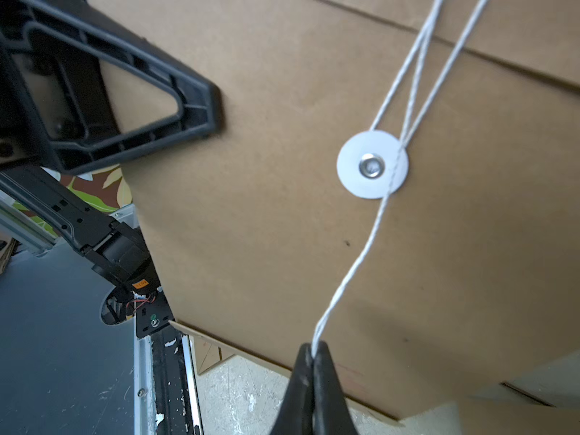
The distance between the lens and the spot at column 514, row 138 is 6 centimetres.
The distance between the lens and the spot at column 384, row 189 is 8 centimetres.
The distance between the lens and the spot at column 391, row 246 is 10 centimetres.
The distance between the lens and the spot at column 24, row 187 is 37 centimetres.
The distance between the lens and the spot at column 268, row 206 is 11 centimetres.
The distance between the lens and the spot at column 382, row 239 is 10 centimetres.
